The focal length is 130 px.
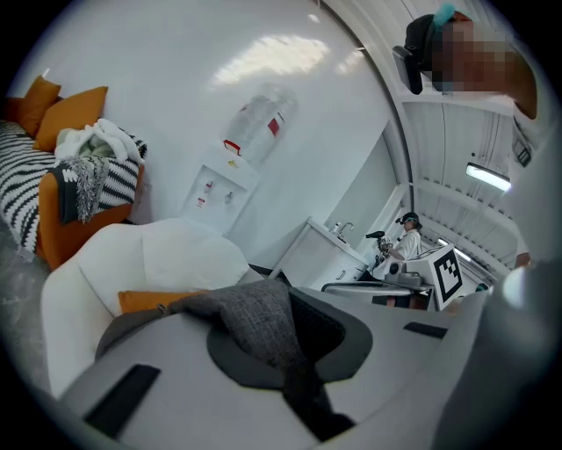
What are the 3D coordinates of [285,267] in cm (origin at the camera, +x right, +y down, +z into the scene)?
(3.7, 45.5, 133.8)

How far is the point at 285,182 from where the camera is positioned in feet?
3.453

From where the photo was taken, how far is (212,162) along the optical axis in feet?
1.698

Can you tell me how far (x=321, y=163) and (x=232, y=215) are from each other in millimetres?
912

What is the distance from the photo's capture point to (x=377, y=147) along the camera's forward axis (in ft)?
5.085

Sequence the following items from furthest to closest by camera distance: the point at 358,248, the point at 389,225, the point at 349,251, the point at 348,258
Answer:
the point at 389,225 > the point at 358,248 > the point at 348,258 > the point at 349,251

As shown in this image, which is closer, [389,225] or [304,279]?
[304,279]

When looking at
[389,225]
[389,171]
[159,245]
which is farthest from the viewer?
[389,225]

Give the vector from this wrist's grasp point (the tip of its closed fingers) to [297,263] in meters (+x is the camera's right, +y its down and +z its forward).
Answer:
(0.137, 0.330, 1.146)

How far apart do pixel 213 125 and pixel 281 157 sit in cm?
52.1

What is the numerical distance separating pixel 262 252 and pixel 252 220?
0.376 m

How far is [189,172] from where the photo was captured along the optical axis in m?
0.725

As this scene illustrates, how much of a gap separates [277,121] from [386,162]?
2259mm

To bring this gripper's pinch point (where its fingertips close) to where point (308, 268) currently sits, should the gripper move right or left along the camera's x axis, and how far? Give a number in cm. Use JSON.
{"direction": "right", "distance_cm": 22.9}

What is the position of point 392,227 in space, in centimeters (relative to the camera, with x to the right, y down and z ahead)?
(303.7, 8.8, 302.4)

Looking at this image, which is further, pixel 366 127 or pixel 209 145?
pixel 366 127

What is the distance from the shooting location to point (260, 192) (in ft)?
3.288

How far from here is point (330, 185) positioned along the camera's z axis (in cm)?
126.7

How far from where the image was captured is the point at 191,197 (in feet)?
1.818

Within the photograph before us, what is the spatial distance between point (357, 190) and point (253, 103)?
1713mm

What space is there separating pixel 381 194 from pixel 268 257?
7.672 feet

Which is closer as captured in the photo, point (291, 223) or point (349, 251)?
point (349, 251)

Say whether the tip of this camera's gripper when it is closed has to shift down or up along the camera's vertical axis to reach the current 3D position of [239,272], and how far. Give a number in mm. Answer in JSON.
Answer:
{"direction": "down", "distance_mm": 168}

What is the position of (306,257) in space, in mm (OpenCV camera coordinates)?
(229, 309, 1203)

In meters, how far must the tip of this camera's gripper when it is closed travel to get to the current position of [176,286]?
0.528

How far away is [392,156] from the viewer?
1.773 m

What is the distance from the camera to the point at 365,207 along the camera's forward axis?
79.44 inches
